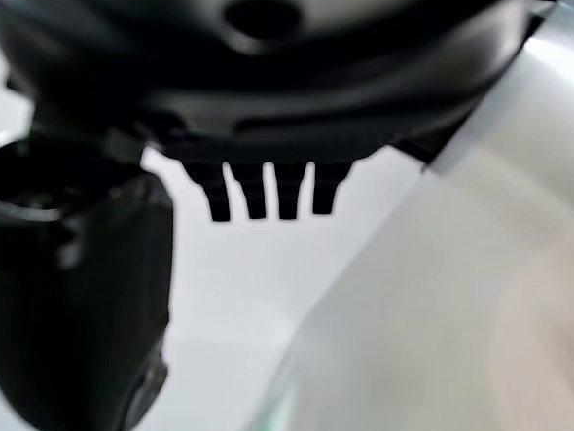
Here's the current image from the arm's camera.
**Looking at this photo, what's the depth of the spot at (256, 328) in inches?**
23.8

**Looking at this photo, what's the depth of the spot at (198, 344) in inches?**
22.1

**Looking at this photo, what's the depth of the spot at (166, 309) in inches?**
3.3

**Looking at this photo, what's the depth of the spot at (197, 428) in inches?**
18.7

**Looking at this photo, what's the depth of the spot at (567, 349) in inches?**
4.4

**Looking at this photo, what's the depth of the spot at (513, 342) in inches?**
5.1

